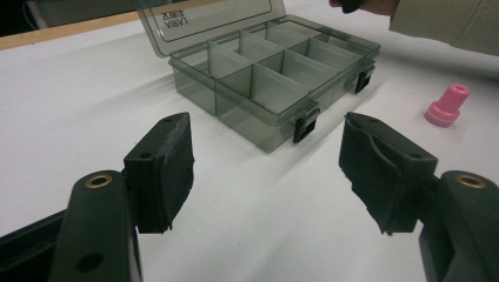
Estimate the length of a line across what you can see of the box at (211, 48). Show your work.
Real size ~ 19.9 cm
Edges: (140, 16), (333, 103)
Size in pixels = sqrt((333 - 140)**2 + (103 - 16)**2) = 212 px
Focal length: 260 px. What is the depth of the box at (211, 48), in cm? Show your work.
Distance = focal length * real size / size in pixels = 260 * 19.9 / 212 = 24.4 cm
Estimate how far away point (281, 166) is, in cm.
19.8
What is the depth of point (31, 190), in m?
0.167
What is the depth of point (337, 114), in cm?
25.3
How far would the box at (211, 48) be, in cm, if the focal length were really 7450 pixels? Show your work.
Distance = focal length * real size / size in pixels = 7450 * 19.9 / 212 = 699.3 cm
